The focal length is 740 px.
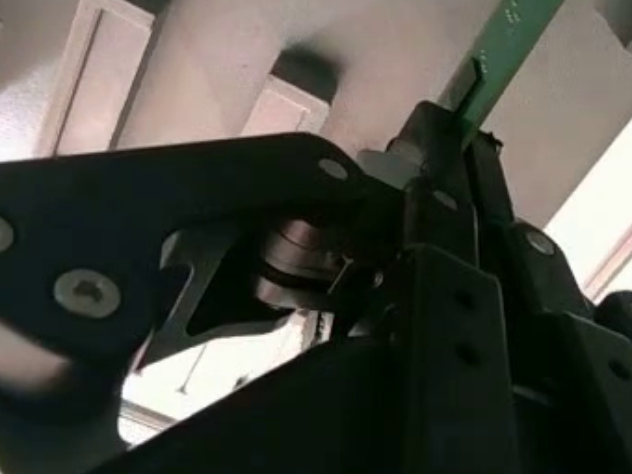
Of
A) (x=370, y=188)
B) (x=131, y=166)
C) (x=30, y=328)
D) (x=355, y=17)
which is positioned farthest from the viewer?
(x=355, y=17)

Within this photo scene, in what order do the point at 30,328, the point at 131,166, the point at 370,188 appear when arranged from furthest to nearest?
1. the point at 370,188
2. the point at 131,166
3. the point at 30,328

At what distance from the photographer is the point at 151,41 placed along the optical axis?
0.621 feet

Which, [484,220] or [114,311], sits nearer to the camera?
[114,311]

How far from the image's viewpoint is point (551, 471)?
8.4 cm

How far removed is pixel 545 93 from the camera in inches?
7.39

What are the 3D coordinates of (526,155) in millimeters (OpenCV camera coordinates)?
(58, -23, 199)

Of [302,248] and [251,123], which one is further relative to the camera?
[251,123]

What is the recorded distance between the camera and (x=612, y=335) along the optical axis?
10.0cm

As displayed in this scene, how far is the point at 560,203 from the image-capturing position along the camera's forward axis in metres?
0.207

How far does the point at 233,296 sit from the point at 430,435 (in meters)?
0.048

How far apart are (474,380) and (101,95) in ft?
0.478

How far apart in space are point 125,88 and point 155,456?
14.3cm

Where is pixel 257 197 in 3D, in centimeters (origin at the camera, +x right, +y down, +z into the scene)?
(-0.8, -0.5, 10.4)

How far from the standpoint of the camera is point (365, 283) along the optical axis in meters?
0.119

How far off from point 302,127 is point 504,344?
0.113m

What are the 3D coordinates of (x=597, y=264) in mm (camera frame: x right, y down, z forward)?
(88, 9, 223)

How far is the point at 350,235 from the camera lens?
0.117 metres

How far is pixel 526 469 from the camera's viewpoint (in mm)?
83

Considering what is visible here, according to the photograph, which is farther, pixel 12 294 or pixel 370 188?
pixel 370 188

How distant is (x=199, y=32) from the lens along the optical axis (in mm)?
191

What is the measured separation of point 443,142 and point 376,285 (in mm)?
42

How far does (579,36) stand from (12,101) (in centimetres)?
15.4
